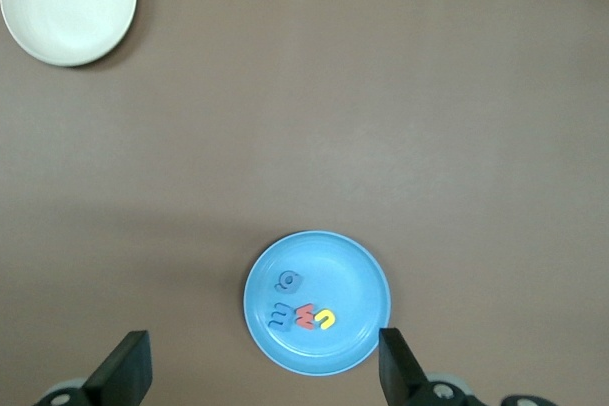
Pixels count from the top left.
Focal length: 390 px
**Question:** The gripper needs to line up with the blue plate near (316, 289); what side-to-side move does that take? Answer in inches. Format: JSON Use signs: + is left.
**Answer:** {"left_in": -1.9}

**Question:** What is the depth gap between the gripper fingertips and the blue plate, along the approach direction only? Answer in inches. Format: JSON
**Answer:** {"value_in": 14.3}

